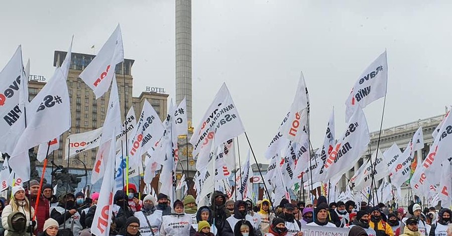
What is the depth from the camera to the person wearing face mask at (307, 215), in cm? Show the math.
Opposite edges: (306, 207), (306, 224)
Physical size parallel to the image plane ≈ 27.4 cm
Size in the image = 224 - 207 = 17 px
Focal length ≈ 630 px
Depth = focal length * physical size / size in the image = 630 * 27.4 / 17 = 1015.4 cm
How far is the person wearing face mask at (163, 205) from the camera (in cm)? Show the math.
Opposite edges: (160, 193), (165, 215)
Physical size parallel to the image plane ≈ 35.7 cm
Size in the image = sqrt((165 - 160)^2 + (215 - 193)^2) = 23 px
Depth = focal length * physical size / size in the image = 630 * 35.7 / 23 = 977.9 cm
